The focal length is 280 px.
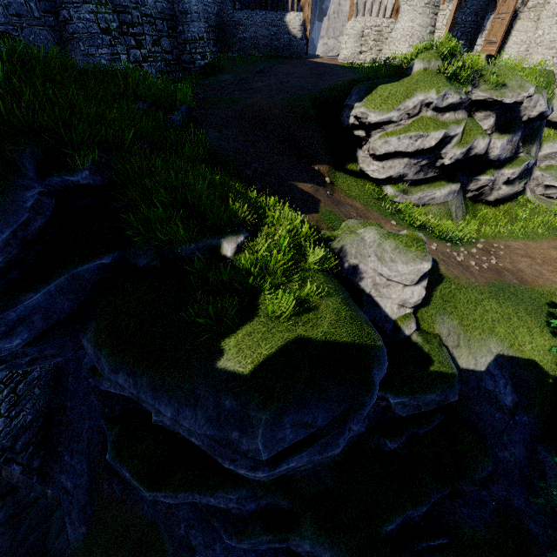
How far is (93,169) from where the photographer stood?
675 cm

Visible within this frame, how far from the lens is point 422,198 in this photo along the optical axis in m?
16.0

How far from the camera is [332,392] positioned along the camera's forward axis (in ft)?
16.4

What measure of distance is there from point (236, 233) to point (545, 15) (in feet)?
94.6

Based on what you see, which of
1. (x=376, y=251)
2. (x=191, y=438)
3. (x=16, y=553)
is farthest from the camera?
(x=376, y=251)

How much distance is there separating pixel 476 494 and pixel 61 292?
1380 cm

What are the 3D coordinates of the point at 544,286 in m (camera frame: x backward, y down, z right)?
(-13.79, 0.41, 13.16)

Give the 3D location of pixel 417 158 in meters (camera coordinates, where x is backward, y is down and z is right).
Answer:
(-14.26, -6.13, 7.11)

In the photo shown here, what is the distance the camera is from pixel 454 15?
1988 centimetres

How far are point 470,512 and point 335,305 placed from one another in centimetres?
926

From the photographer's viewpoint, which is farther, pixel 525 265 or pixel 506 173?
pixel 506 173

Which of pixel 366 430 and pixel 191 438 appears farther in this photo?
pixel 366 430

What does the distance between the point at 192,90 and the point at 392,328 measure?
16825 mm

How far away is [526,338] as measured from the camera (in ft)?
35.7

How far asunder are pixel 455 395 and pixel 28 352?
38.2 feet

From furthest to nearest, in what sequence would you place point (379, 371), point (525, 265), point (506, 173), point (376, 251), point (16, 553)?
point (506, 173) > point (525, 265) > point (376, 251) > point (379, 371) > point (16, 553)

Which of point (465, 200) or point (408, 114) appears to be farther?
point (465, 200)

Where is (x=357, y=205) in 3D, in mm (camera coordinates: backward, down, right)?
(-14164, -3696, 4006)

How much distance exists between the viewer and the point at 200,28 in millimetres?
19734

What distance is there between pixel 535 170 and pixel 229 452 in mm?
29091

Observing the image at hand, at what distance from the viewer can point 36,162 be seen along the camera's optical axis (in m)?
6.15

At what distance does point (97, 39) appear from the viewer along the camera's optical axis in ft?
39.8

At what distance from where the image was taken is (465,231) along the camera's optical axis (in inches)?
680
